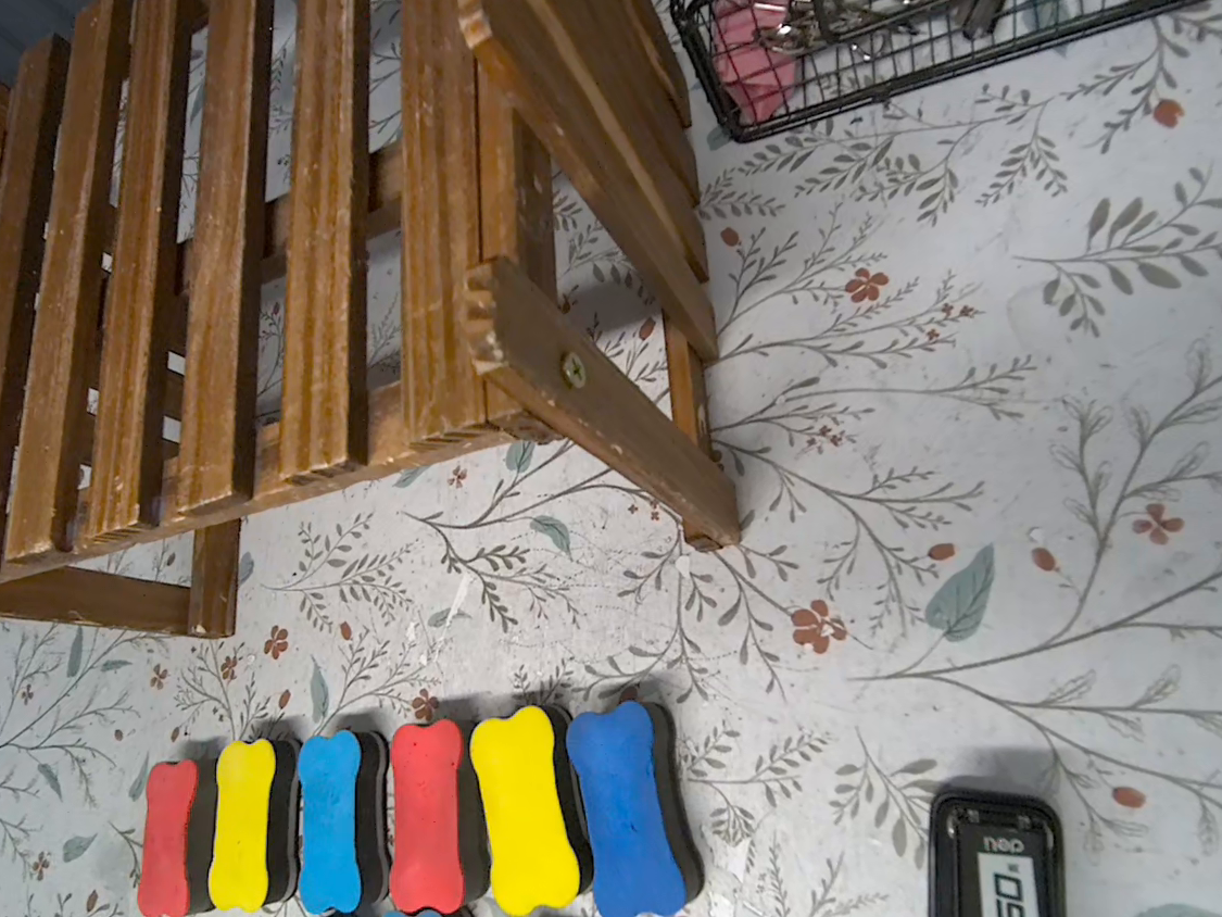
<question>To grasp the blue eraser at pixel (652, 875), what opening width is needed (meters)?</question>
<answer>Probably around 0.036 m.</answer>
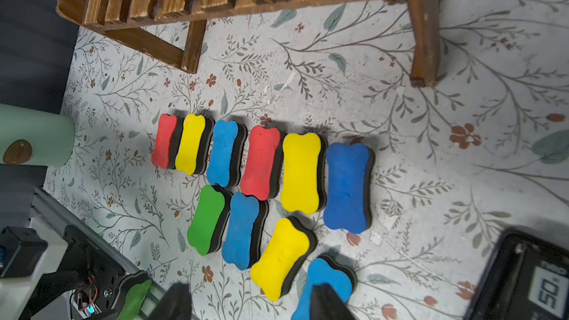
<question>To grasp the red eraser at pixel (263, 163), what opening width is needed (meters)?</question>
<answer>Probably around 0.038 m.</answer>
